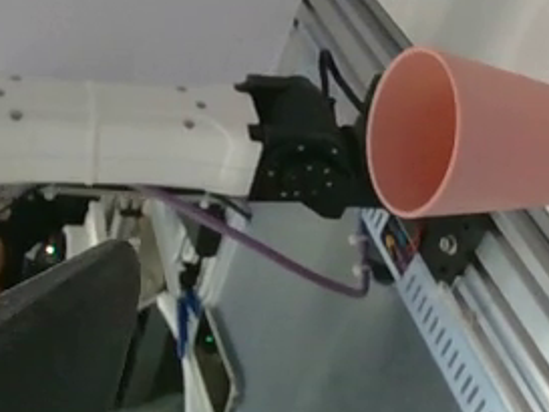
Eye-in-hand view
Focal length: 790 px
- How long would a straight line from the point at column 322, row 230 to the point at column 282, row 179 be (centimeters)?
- 24.0 centimeters
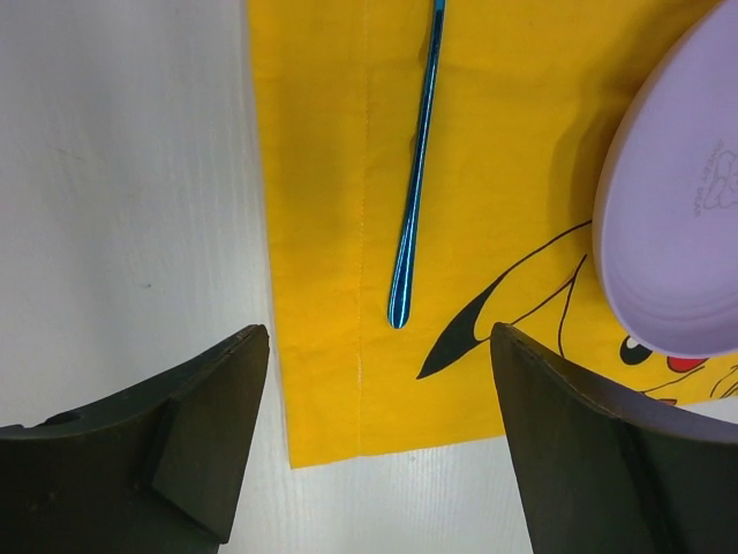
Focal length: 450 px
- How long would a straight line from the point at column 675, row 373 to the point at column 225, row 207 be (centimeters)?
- 30.3 centimeters
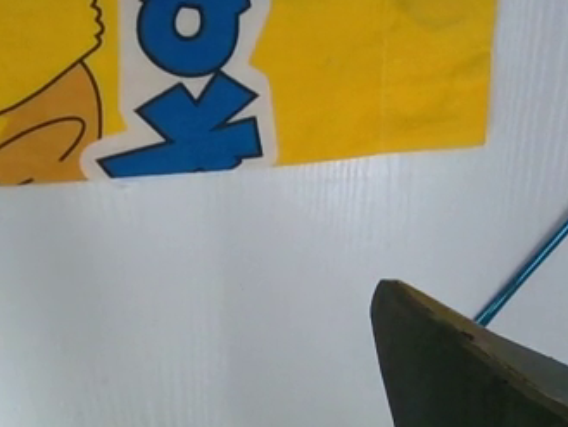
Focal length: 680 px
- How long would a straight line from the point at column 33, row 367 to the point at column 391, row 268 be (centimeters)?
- 19.2 centimeters
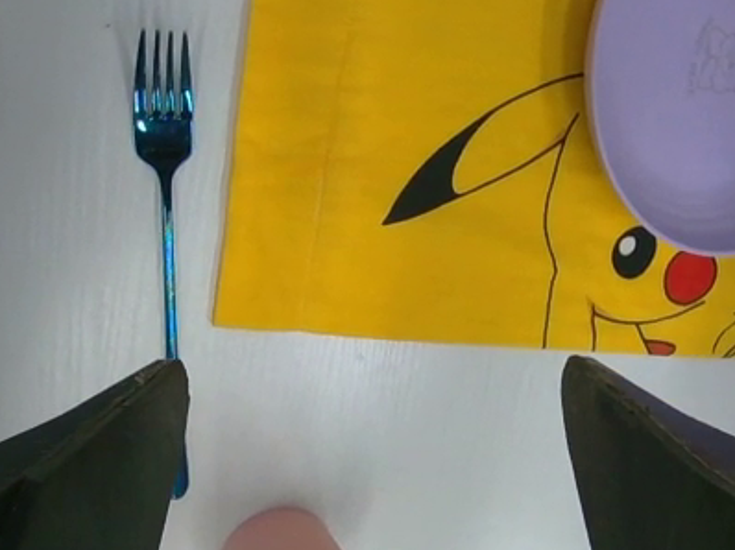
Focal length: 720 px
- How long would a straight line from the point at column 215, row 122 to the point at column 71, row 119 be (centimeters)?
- 5.6 centimeters
